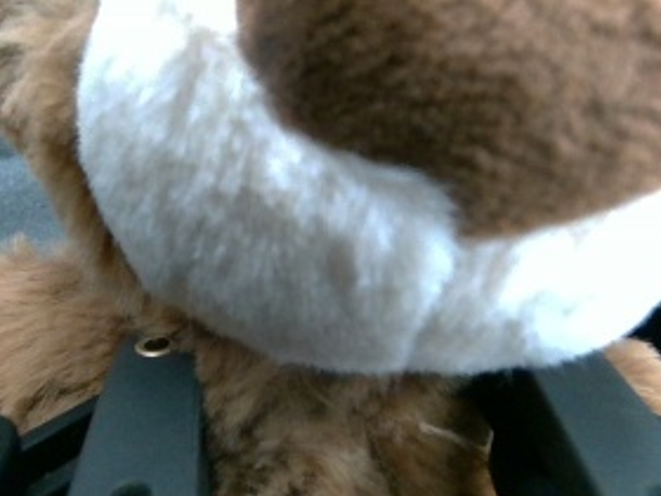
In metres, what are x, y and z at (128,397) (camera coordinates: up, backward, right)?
(-0.019, -0.064, -0.026)

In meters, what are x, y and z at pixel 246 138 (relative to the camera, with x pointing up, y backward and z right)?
(0.012, -0.053, -0.009)

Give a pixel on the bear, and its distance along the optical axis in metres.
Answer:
[270, 225], 0.056 metres

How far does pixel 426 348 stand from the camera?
0.063 metres

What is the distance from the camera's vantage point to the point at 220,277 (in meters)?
0.062

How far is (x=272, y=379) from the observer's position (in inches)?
2.84

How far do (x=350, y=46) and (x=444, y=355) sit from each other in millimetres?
38

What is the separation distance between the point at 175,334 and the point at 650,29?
0.068 m

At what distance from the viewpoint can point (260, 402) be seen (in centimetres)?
7.1

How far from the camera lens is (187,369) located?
0.070 m

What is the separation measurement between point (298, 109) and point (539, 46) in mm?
23

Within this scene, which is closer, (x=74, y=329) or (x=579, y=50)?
(x=579, y=50)

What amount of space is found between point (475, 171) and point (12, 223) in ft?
4.631

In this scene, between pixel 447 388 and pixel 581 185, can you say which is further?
pixel 447 388

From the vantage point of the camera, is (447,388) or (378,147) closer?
(378,147)

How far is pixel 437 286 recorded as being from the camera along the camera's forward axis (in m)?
0.058

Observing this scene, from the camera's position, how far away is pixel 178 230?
2.35 inches

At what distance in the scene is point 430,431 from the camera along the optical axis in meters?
0.075
